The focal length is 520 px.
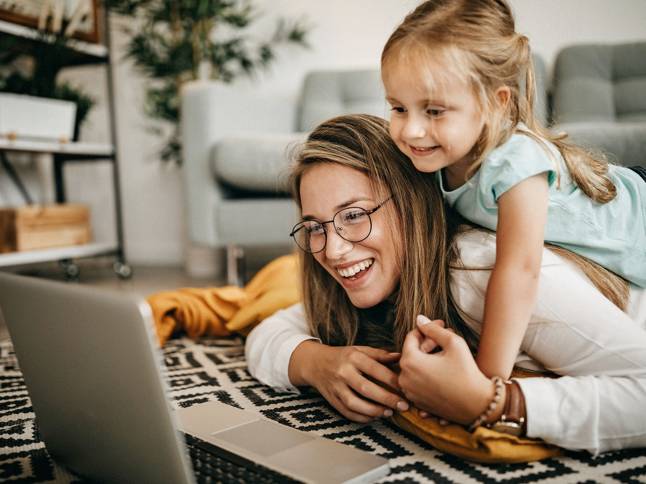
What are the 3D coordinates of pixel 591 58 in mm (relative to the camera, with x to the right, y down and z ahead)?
(1100, -751, 2133)

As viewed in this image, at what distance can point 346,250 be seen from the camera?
76cm

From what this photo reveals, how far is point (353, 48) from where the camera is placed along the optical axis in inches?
102

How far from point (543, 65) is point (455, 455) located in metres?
2.00

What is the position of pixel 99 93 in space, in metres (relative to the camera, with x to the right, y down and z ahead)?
(-1.25, -0.83, 2.87)

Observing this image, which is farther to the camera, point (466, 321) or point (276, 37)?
point (276, 37)

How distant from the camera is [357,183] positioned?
0.77 metres

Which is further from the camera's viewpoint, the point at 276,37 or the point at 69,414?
the point at 276,37

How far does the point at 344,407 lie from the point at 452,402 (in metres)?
0.18

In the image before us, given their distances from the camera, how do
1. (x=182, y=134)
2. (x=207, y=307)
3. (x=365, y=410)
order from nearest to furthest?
(x=365, y=410) < (x=207, y=307) < (x=182, y=134)

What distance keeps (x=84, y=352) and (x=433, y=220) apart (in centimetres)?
51

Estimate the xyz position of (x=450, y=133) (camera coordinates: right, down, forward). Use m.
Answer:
(0.16, -0.13, 0.64)

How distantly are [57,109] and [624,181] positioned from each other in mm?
2009

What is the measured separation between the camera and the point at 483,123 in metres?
0.66

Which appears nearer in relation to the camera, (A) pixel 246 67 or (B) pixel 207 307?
(B) pixel 207 307

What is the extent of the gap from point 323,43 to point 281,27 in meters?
0.22

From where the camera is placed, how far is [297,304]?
1.05 meters

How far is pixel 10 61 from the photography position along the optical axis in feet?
6.63

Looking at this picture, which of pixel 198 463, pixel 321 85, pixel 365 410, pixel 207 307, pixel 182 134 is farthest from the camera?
pixel 321 85

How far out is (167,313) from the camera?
1.23 m

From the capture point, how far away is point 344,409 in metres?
0.72

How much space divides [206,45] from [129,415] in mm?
2244

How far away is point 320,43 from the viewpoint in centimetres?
264
